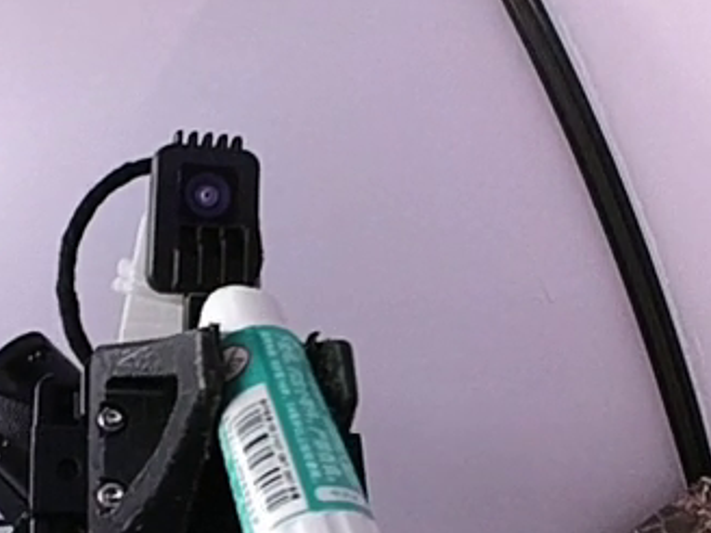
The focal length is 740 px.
Need depth of the surface at (443, 215) from the camera. I need it in mm.
744 mm

Need depth of the surface at (475, 410) from the camera. I need it in mm.
742 mm

Need depth of the surface at (627, 128) from the camera. I need it in mm.
750 mm

Need depth of the surface at (239, 167) from the camera. I need it in mm.
243 mm

Need depth of the surface at (686, 159) from the camera. I need it in mm.
685 mm

Need depth of the surface at (553, 87) from the camera. I need it in mm.
783 mm

How far is the surface at (369, 241) from me, looking through this camera in mm?
717 mm

